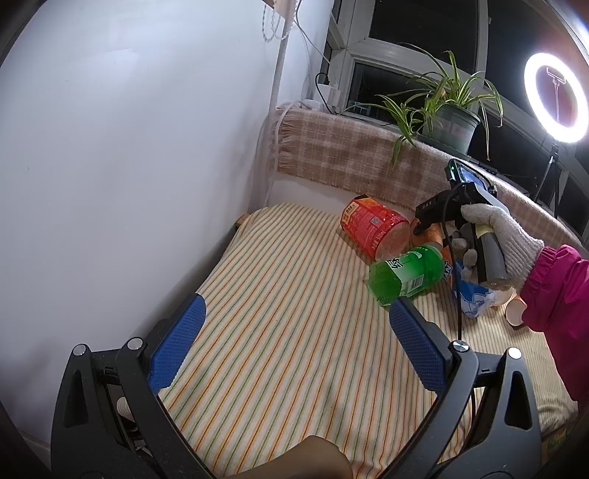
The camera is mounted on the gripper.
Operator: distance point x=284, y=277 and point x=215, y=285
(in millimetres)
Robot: 89 millimetres
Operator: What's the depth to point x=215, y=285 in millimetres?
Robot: 257 millimetres
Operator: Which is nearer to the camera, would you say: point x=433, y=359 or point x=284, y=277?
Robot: point x=433, y=359
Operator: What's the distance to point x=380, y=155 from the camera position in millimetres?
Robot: 374 millimetres
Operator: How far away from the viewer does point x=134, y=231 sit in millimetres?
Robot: 195 millimetres
